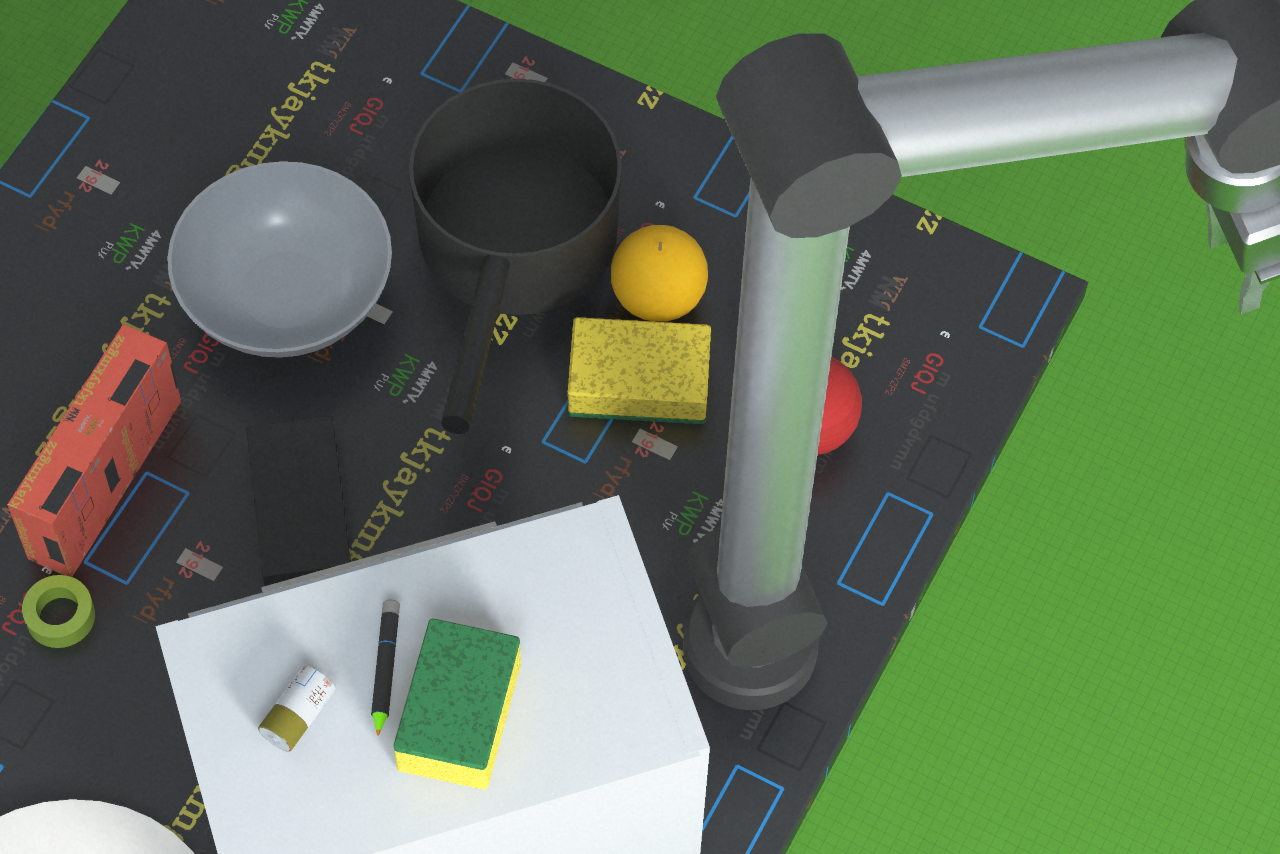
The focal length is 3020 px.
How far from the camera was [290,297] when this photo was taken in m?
2.464

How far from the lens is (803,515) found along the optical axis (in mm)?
2083

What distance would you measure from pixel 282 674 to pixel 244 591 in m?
0.391

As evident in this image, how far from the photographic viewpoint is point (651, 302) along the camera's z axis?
241.3 cm

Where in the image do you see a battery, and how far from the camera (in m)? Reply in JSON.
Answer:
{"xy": [296, 708], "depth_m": 1.922}

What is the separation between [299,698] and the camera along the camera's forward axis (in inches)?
75.79

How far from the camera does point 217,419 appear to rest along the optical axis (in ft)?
7.921

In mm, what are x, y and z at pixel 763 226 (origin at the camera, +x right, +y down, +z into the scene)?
(72, -116, 1750)

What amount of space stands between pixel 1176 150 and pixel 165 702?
180.7 cm

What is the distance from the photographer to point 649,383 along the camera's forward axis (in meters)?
2.392

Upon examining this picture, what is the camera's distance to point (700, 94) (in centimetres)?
371.7

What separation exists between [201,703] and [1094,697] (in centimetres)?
160.3

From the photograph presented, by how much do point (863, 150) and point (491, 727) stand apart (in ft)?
1.551

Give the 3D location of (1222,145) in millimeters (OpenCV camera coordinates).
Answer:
(343, -166, 1777)

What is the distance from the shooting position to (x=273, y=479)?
7.745 feet

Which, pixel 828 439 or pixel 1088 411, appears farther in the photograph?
pixel 1088 411

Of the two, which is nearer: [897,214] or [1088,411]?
[897,214]

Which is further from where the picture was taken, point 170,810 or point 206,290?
point 206,290
